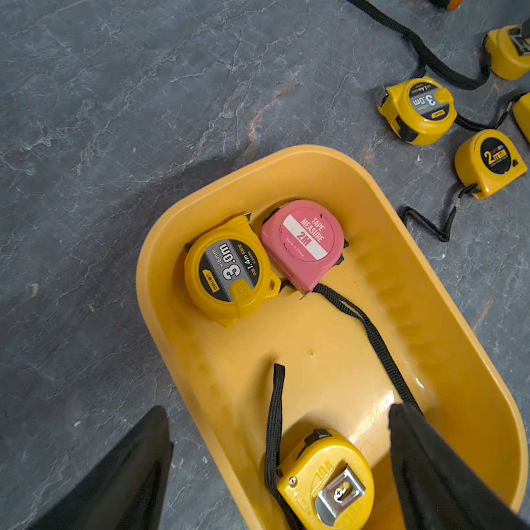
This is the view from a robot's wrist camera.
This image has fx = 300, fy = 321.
Question: Looking through the gripper camera, what's the vertical distance between the gripper's aim line and the soft black strap @ (459,80), in meters? Roughly is fine. Answer in JSON. Positive means up.
Answer: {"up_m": 0.10}

Question: In which direction and by how much should the end effector translate sideways to align with the pink tape measure @ (303,240), in meters? Roughly is fine. Answer in JSON. Positive means right.
Answer: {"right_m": 0.02}

Question: Is the soft black strap @ (459,80) left or right of the robot hand? Answer in JSON.
Answer: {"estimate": "right"}

